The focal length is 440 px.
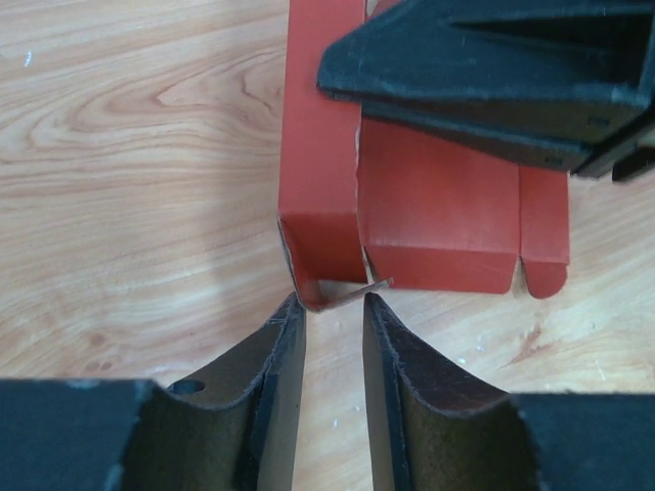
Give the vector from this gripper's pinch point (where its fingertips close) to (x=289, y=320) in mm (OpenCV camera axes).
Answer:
(-12, 0, -36)

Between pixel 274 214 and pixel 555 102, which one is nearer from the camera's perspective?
pixel 555 102

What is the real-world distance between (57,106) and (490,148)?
0.18 metres

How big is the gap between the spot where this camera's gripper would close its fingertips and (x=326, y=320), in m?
0.05

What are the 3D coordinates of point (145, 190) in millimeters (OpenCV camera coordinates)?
(-80, -24, 196)

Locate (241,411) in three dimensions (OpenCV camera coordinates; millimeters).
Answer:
(-10, 20, 53)

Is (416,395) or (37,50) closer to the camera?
(416,395)

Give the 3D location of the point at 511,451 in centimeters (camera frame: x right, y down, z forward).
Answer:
(1.5, 1.7, 3.6)

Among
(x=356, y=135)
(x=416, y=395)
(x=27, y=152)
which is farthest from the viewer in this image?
(x=27, y=152)

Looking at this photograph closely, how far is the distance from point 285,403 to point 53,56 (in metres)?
0.20

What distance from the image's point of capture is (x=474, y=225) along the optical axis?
20.4 cm

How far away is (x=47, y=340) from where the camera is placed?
0.18 m

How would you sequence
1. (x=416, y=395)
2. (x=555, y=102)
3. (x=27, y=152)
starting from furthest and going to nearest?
1. (x=27, y=152)
2. (x=555, y=102)
3. (x=416, y=395)

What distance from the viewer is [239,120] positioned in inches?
8.22

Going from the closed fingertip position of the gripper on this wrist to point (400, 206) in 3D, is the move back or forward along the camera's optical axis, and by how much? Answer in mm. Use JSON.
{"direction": "forward", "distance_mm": 52}

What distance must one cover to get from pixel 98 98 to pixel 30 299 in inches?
3.62

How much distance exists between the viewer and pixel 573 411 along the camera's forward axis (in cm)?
3.2

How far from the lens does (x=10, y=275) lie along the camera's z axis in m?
0.18

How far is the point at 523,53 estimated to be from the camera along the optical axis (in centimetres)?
11.1

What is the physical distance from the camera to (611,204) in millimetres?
232

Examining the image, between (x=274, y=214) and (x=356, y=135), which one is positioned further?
(x=274, y=214)

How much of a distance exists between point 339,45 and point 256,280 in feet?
0.36

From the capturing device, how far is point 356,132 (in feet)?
0.41

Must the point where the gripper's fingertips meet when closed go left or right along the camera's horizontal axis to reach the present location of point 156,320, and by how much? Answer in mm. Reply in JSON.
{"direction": "left", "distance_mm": 74}

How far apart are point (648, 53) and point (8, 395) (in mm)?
122

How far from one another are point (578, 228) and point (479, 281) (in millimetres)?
67

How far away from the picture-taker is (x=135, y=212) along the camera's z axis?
0.19m
